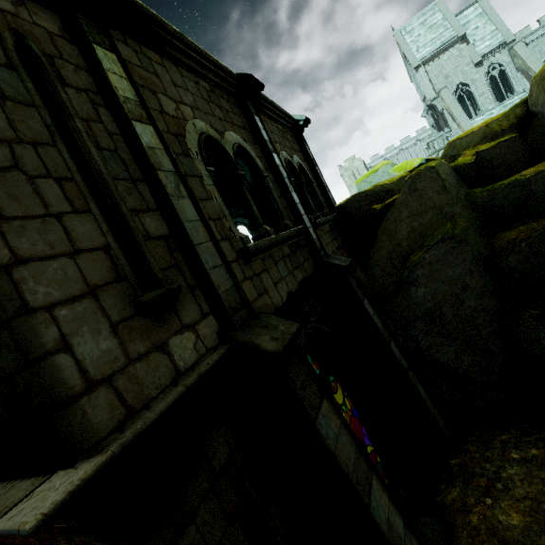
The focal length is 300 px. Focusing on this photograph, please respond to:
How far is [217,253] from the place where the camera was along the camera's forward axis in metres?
3.61

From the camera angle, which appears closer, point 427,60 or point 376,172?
point 376,172

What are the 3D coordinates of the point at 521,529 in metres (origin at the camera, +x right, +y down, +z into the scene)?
(3.87, 4.00, 4.68)

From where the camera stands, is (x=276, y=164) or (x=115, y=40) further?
(x=276, y=164)

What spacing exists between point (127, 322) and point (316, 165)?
9192mm

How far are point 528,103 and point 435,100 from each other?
109ft

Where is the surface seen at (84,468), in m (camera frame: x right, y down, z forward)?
(-1.11, 1.16, 1.72)

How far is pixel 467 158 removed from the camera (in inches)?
337

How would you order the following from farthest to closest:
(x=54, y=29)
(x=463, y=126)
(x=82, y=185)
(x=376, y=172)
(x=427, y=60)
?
(x=427, y=60) > (x=463, y=126) > (x=376, y=172) > (x=54, y=29) > (x=82, y=185)

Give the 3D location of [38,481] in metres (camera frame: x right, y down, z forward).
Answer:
(-1.48, 1.32, 1.83)

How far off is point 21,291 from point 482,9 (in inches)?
1965

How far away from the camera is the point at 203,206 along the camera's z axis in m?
3.72

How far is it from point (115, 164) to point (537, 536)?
24.9 ft

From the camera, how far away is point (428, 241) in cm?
747

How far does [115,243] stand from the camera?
2.54 meters

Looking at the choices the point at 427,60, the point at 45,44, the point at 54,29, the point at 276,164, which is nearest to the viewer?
the point at 45,44

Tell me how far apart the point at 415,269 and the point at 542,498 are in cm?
453

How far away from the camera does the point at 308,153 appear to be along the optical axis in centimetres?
987

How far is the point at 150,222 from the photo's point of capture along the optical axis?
3.02m

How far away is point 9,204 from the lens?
1.97 meters

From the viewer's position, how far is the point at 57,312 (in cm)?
195

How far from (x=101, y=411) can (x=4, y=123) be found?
2.16 m

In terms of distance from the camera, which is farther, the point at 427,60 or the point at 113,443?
the point at 427,60
